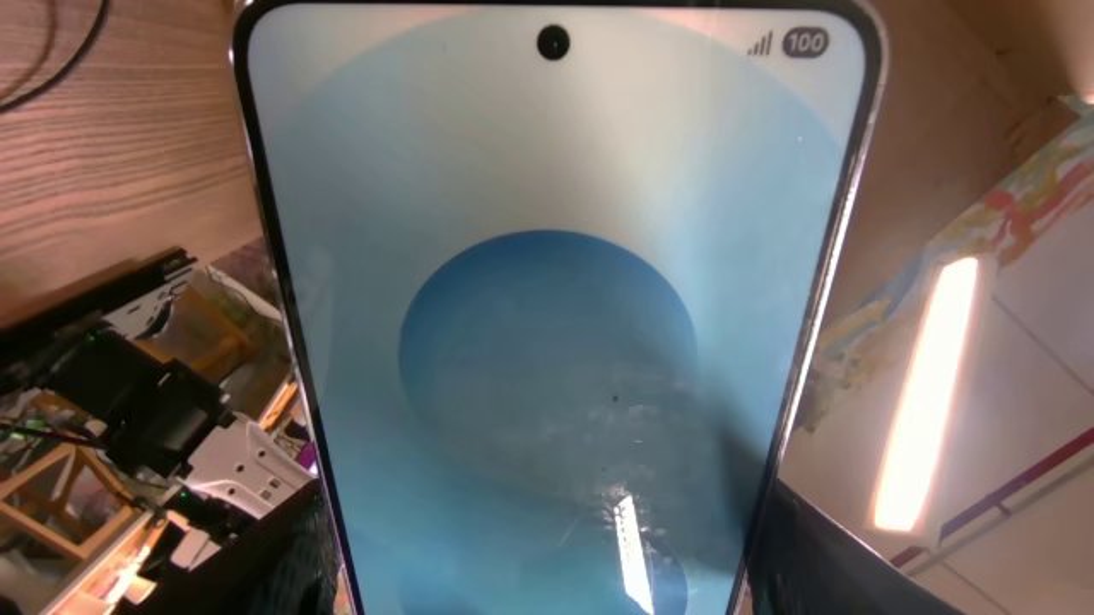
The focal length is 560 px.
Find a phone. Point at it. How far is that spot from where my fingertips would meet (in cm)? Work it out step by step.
Where the fingertips would meet: at (542, 505), depth ≈ 9.5 cm
Phone: at (556, 173), depth ≈ 6.9 cm
Forward = object depth − fingertip depth = 6.9 − 9.5 = -2.6 cm
Right of the fingertips ≈ 0.2 cm
Down from the fingertips ≈ -5.1 cm
Straight-line distance = √(forward² + right² + down²) = √((-2.6)² + 0.2² + (-5.1)²) = 5.7 cm
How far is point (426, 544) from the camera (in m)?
0.092
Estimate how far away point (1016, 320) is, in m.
2.006
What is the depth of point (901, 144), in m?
0.799
